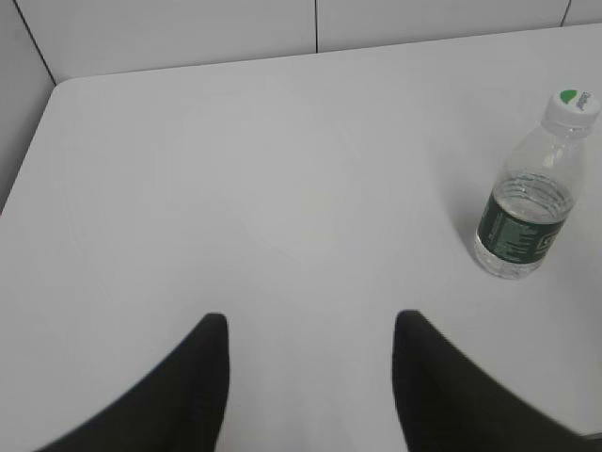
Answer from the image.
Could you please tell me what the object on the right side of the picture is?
A plastic bottle
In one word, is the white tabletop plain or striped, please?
Plain
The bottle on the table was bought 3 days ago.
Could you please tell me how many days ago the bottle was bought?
3 days ago
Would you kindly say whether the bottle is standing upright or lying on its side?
Standing upright
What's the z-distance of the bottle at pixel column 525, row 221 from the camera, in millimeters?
356 millimetres, roughly.
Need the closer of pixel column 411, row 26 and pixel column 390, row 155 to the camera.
Pretty sure it's pixel column 390, row 155.
